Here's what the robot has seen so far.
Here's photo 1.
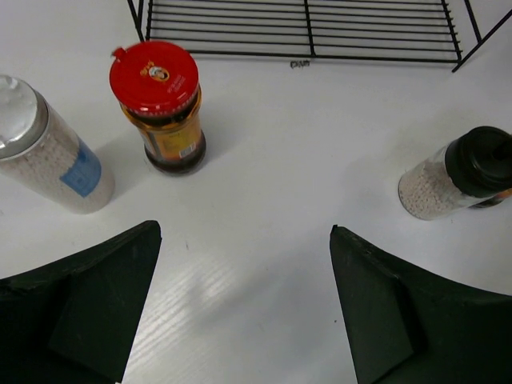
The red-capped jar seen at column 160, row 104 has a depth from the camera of 23 cm.
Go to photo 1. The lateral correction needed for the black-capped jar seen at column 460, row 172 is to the right.
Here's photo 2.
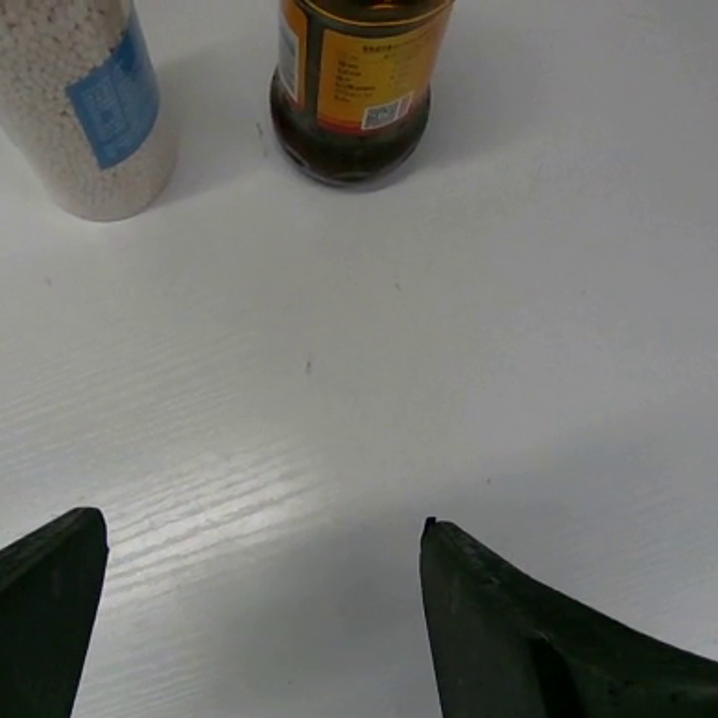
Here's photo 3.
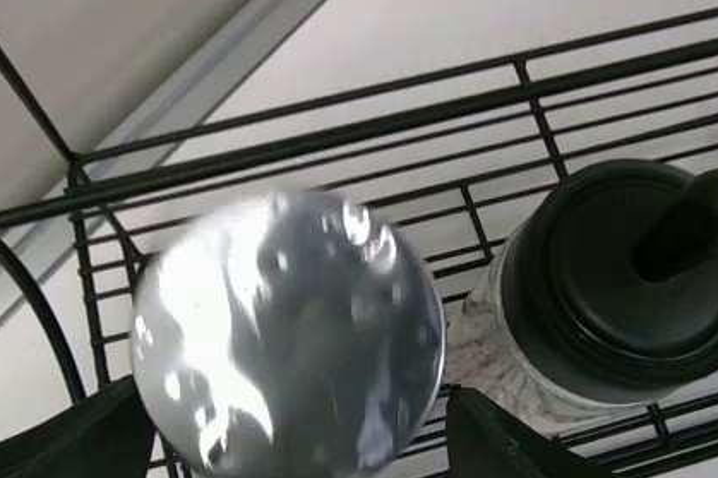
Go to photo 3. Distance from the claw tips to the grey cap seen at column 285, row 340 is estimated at 3 cm.
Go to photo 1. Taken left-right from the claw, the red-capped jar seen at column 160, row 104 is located 6 cm left.
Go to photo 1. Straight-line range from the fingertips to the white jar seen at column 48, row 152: 17 cm.
